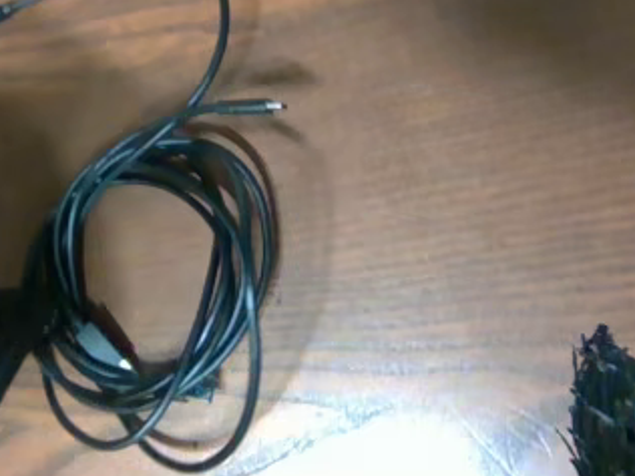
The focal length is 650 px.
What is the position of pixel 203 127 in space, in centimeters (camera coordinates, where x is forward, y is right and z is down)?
(32.0, -5.7, -5.5)

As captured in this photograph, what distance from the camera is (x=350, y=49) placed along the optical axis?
30.2 centimetres

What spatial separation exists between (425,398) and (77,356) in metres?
0.169

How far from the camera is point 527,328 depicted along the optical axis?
0.282 meters

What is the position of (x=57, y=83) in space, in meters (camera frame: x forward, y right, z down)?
(0.344, -0.145, -0.086)

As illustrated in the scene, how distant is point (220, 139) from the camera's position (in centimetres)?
31.8

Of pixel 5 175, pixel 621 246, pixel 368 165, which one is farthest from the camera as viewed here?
pixel 5 175

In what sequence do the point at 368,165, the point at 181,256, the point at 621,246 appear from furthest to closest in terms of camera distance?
the point at 181,256
the point at 368,165
the point at 621,246

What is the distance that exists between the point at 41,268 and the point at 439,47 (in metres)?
0.226

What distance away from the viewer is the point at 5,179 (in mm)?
351

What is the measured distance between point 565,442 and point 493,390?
195 mm

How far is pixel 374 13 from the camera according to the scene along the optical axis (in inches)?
11.79

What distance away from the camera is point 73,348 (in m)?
0.323

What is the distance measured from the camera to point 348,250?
0.301 metres

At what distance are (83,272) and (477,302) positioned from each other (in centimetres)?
19.5

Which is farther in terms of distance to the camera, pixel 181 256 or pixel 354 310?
pixel 181 256

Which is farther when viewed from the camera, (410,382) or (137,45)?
(137,45)

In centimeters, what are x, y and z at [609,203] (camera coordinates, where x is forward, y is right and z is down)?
(27.5, 11.4, -1.4)

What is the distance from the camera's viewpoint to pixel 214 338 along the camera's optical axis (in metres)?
0.304

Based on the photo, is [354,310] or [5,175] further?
[5,175]

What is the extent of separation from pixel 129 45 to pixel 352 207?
5.86 inches

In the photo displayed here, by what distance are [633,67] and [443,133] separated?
3.03 inches

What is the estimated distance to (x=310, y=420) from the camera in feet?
0.997
